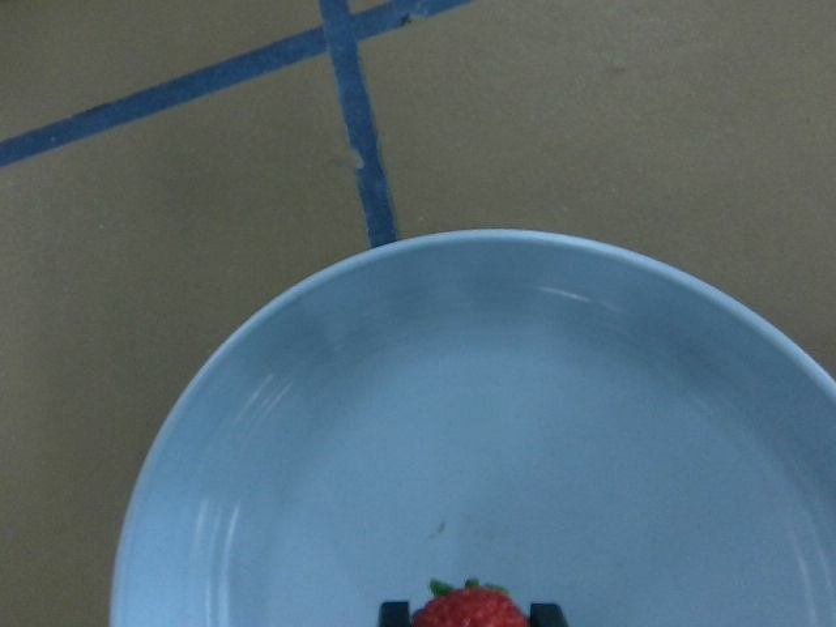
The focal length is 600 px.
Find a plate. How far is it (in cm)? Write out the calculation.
Location: (544, 414)
Edge pixels: (473, 231), (473, 575)
Size in the image = 575 - 231 = 344 px
Real size ≈ 9.3 cm
Distance from the camera = focal length * real size / size in the image = 600 * 9.3 / 344 = 16.2 cm
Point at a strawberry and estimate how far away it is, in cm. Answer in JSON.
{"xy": [472, 606], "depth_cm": 14.0}
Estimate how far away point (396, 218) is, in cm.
18.7
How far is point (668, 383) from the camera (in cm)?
15.6
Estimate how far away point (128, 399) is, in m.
0.200
